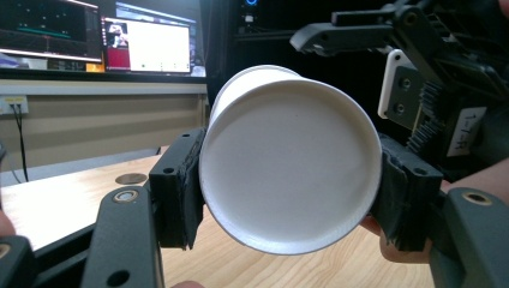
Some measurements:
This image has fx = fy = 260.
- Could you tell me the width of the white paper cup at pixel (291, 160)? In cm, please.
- Approximately 5.8 cm.
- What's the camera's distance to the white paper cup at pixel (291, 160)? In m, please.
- Somewhere near 0.086 m.
